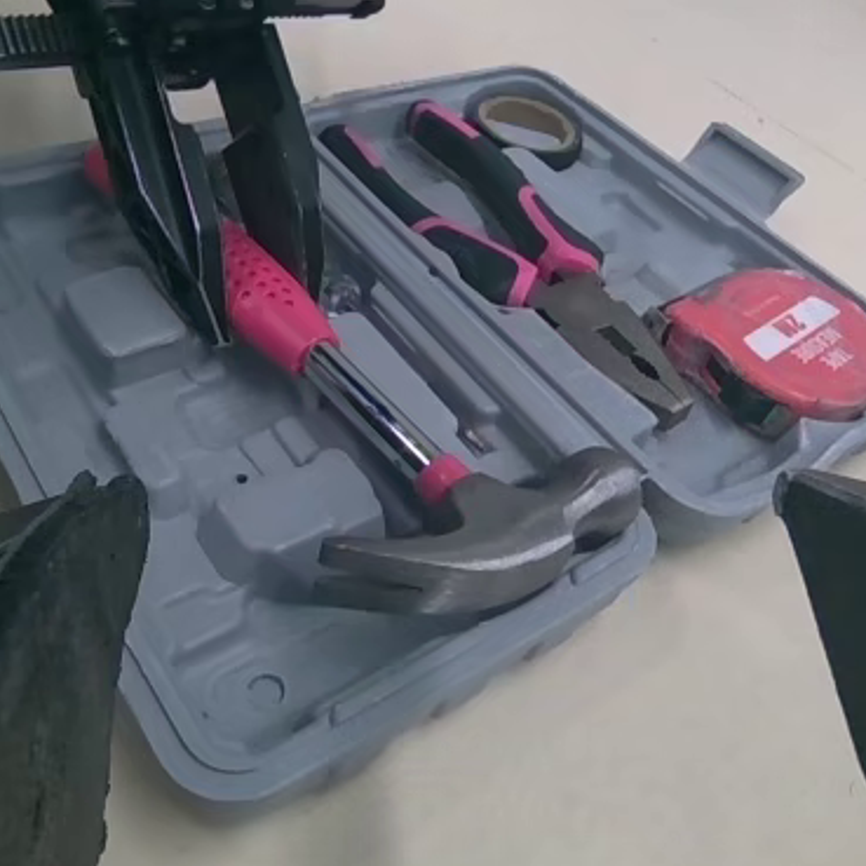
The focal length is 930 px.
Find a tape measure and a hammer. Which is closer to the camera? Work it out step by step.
Tape measure: pixel (775, 343), depth ≈ 27.1 cm
Hammer: pixel (501, 543), depth ≈ 19.2 cm
Comparison: 19.2 < 27.1
Closer to the camera: hammer
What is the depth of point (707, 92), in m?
0.459
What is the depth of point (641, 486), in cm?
23.0
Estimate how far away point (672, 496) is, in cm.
22.7
